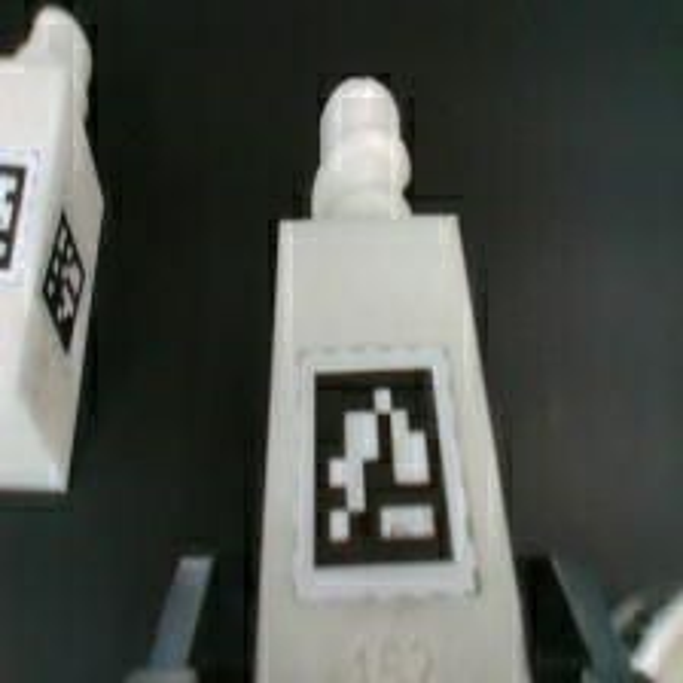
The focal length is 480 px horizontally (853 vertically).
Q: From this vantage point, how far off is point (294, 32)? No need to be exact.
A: ~0.21 m
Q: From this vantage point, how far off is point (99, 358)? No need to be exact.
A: ~0.17 m
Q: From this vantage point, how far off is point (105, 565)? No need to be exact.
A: ~0.16 m
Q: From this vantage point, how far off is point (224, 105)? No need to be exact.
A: ~0.20 m
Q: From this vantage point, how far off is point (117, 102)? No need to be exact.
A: ~0.20 m
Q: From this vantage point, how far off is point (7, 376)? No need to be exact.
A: ~0.13 m
